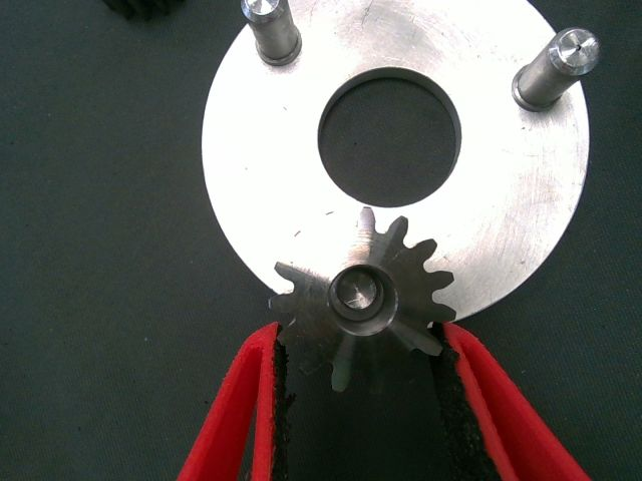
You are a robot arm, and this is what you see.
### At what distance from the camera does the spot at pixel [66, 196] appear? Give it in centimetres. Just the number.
14.9

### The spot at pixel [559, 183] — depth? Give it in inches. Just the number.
5.1

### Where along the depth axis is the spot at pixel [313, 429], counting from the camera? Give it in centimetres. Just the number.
14.0

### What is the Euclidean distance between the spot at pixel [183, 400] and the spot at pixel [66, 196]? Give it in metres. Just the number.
0.091

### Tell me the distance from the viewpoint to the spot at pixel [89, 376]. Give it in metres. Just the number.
0.146

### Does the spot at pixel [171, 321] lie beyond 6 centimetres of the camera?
yes

